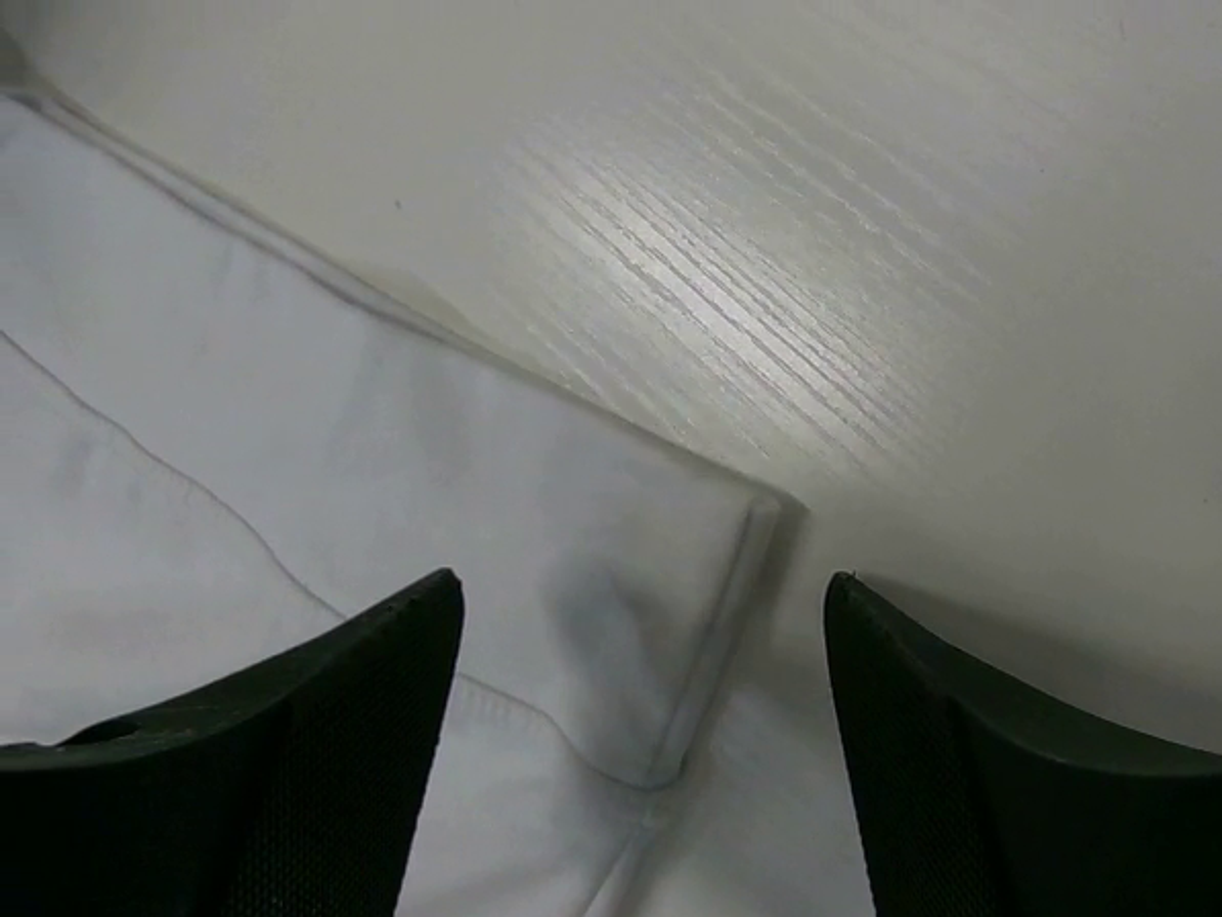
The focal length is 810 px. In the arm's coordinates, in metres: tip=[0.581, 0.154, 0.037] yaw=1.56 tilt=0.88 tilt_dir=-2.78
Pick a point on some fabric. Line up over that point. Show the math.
Fabric: pixel (248, 449)
Going straight down, the gripper lands at: (673, 575)
Offset right in the picture ~ -0.120 m
Offset up in the picture ~ 0.024 m
Picture right, in the arm's axes = (cos(yaw), sin(yaw)) = (cos(1.56), sin(1.56)) = (0.011, 1.000)
Picture up, in the arm's axes = (-sin(yaw), cos(yaw)) = (-1.000, 0.011)
Move = offset right * picture right + offset up * picture up = -0.120 * (0.011, 1.000) + 0.024 * (-1.000, 0.011) = (-0.025, -0.120) m
Goal = tip + move = (0.581, 0.154) + (-0.025, -0.120) = (0.556, 0.034) m
Length of the move = sqrt((-0.025)**2 + (-0.120)**2) = 0.123 m
Already lined up (within 0.02 m)? 0.123 >= 0.02, so no
